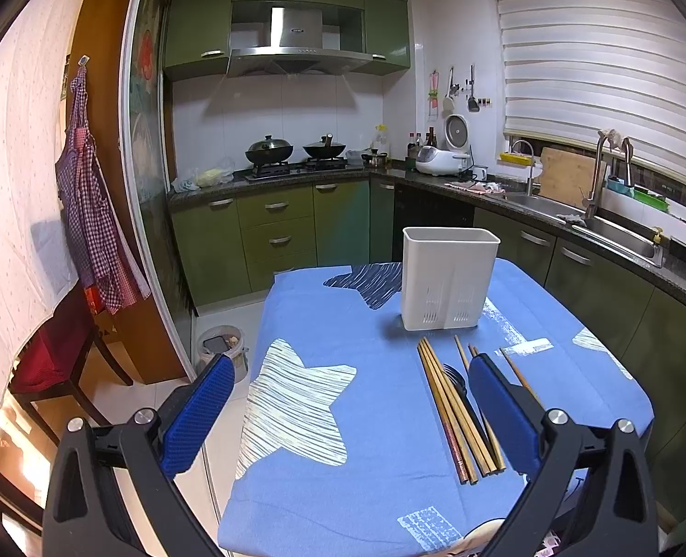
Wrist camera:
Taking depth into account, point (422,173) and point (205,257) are one hundred forty-one centimetres apart.
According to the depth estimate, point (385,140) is two hundred eighteen centimetres from the camera.
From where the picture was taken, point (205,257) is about one hundred fifty-five centimetres away.
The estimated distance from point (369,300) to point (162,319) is ninety-four centimetres.
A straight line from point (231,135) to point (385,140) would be one hundred twenty-five centimetres long.
